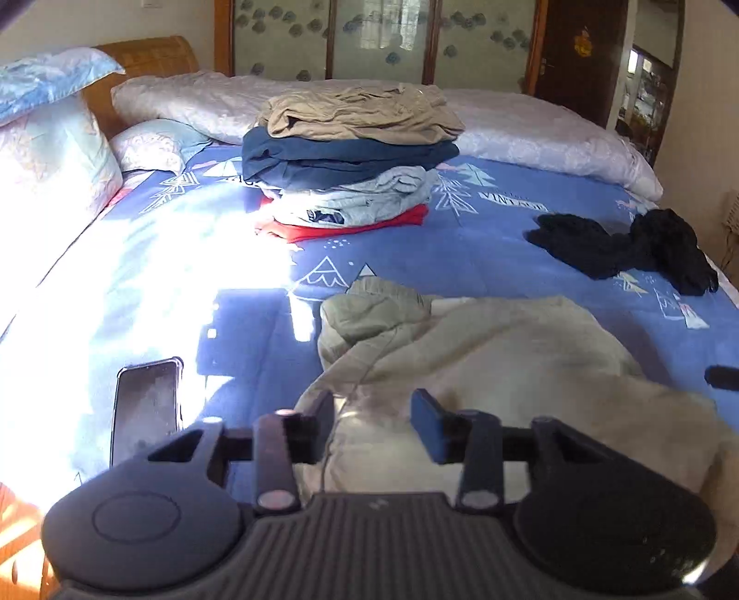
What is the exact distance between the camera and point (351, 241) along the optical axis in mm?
493

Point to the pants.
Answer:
(485,365)

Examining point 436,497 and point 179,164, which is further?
point 179,164

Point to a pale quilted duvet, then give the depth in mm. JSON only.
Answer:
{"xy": [531, 125], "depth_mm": 951}

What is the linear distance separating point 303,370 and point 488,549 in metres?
0.29

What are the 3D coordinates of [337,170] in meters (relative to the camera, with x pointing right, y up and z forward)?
(-0.054, 0.201, 0.435)

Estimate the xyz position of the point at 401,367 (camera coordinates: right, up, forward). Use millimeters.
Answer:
(19, -40, 273)

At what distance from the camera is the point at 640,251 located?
49.1cm

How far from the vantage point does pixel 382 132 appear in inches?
16.19

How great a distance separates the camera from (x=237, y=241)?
479mm

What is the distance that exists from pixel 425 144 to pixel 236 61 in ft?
6.74

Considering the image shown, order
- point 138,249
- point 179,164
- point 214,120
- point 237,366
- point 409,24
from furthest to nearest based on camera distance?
point 409,24
point 214,120
point 179,164
point 138,249
point 237,366

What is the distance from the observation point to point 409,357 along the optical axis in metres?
0.28

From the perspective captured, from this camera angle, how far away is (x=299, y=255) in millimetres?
458

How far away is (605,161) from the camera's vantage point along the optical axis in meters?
0.82

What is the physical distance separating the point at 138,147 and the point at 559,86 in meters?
2.60

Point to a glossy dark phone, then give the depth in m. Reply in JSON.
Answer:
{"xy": [146, 409], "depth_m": 0.256}

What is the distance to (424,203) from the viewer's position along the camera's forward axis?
0.53m

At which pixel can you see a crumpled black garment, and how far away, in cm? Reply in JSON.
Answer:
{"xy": [624, 249], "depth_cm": 49.1}

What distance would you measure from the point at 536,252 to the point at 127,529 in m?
0.59

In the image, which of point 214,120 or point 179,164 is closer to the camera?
point 179,164

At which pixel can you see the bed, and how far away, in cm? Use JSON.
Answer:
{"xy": [462, 249], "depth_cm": 50.3}
